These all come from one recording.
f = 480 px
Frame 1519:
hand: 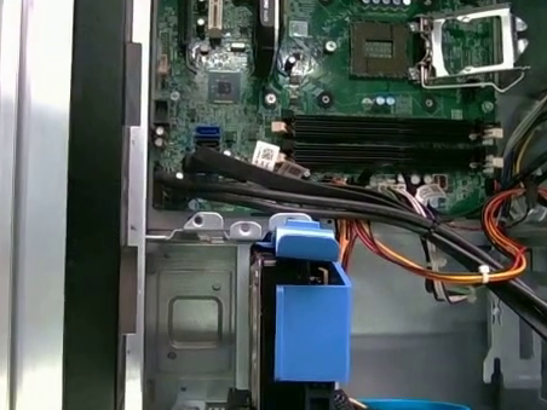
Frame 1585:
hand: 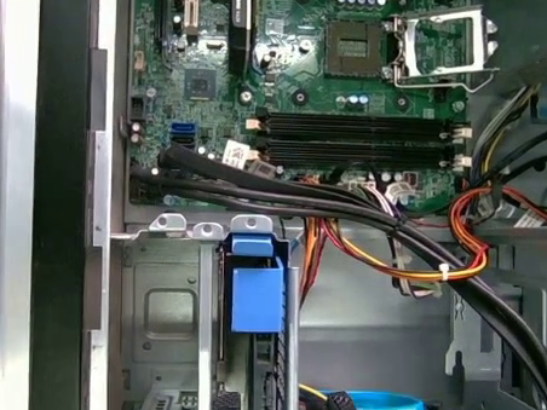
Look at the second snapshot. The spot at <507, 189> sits 12.7 in from the camera.
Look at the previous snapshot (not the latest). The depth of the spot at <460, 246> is 10.6 in.
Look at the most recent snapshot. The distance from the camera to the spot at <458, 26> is 14.2 in.
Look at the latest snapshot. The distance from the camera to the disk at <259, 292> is 7.7 in.
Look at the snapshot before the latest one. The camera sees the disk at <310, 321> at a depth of 4.7 in.
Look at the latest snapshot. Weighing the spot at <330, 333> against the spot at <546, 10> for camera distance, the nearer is the spot at <546, 10>.
